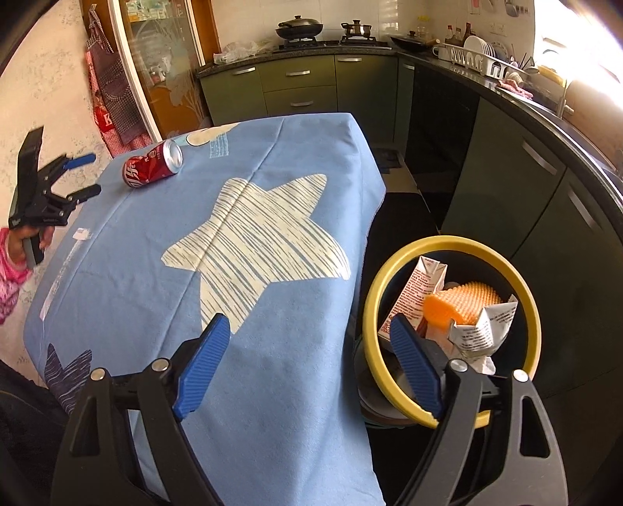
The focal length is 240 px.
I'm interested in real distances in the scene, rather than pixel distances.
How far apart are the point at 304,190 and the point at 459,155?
0.783m

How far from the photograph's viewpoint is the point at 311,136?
1.166ft

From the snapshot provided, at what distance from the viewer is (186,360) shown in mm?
74

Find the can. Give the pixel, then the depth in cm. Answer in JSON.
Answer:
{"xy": [151, 166], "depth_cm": 32.2}

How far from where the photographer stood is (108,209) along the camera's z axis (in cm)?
33.9

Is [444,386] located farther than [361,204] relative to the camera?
No

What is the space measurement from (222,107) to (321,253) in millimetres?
1609

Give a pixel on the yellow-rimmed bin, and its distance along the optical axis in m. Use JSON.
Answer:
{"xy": [378, 281], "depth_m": 0.249}

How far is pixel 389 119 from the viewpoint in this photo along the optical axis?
4.559 feet

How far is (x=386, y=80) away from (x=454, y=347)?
1.578 m

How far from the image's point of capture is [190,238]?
0.844ft

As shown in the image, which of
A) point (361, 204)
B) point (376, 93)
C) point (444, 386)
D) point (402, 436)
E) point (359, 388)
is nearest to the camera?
point (444, 386)

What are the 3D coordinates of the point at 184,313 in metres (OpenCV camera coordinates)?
(-0.116, 0.054, 0.198)

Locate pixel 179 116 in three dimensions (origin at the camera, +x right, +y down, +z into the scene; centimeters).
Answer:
(-74.1, -79.9, 105.9)

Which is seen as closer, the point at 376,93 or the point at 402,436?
the point at 402,436

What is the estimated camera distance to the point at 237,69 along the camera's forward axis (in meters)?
1.120

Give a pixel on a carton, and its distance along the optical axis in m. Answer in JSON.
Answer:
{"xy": [417, 295], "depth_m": 0.248}

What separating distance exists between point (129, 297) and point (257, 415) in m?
0.195

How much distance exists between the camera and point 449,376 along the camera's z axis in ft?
0.216

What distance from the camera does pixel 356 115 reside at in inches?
54.49
